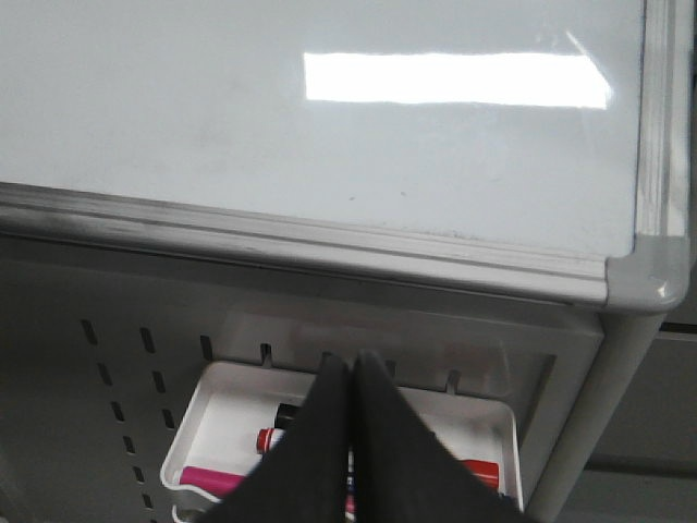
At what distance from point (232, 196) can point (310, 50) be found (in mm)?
76

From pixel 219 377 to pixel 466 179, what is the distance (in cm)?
21.7

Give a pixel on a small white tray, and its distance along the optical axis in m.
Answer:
(219, 418), 0.343 m

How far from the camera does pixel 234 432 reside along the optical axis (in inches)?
13.32

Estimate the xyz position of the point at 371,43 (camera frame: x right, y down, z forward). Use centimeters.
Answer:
(0.9, -9.4, 24.4)

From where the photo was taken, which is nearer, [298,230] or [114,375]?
[298,230]

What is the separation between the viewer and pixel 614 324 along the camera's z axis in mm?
274

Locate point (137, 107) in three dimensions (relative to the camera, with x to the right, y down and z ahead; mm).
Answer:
(-96, -64, 241)

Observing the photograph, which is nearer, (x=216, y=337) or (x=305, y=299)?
(x=305, y=299)

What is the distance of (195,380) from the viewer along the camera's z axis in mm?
374

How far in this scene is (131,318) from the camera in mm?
340

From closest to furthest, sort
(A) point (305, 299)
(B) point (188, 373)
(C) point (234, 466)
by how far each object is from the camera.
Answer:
(A) point (305, 299)
(C) point (234, 466)
(B) point (188, 373)

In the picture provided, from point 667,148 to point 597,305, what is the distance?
0.07m

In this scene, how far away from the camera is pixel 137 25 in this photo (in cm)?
24.6

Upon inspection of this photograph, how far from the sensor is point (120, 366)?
14.71 inches

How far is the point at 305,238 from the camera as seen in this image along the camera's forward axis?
224 mm

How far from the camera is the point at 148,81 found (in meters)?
0.24

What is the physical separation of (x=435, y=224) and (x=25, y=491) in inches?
20.16
